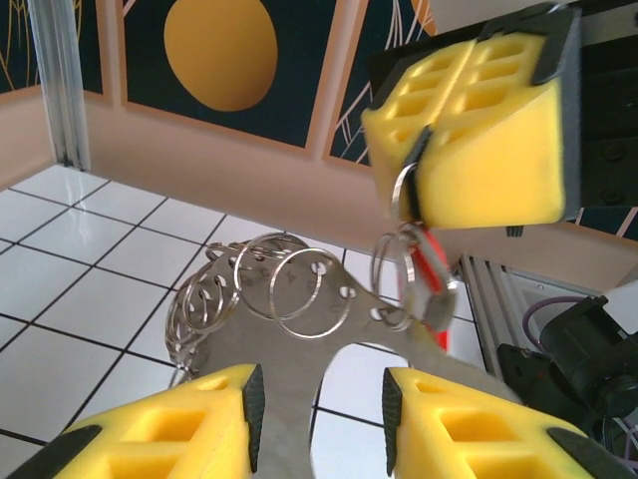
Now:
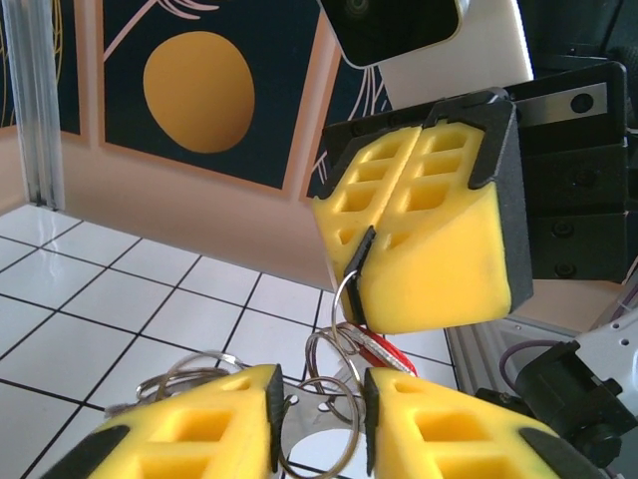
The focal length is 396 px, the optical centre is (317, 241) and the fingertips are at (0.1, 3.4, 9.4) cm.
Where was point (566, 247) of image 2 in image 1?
[615, 173]
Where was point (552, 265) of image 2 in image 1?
[599, 192]
